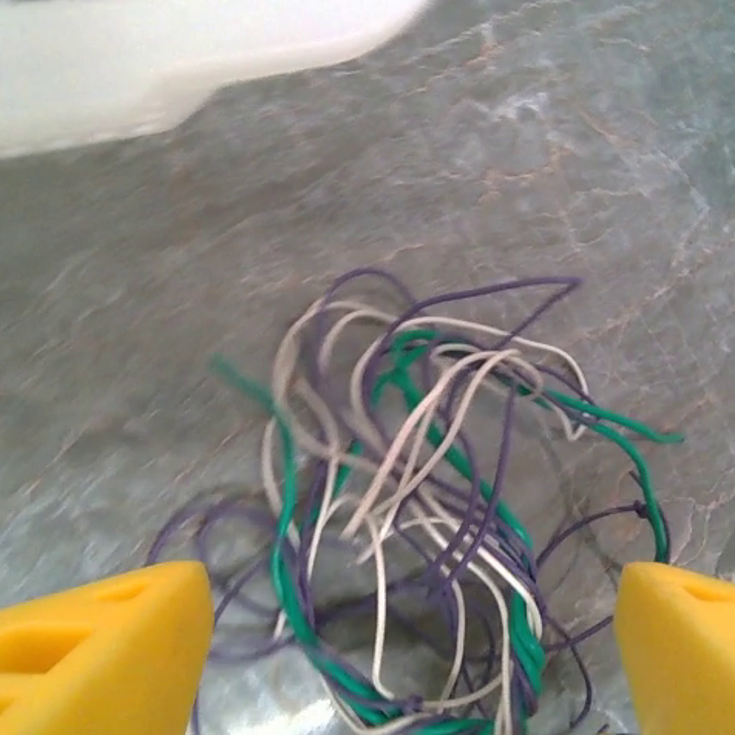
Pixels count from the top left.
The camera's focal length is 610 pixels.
Up or down, going by the wrist camera, to point the end effector at the white basket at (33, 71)?
1. up
2. down
1
Tell me the along-axis distance from the gripper's tips to the white basket.
1. 111 millimetres
2. 220 millimetres
1
Give me the side offset to the white basket, measured from the fingertips.
1. right 104 millimetres
2. left 104 millimetres
2
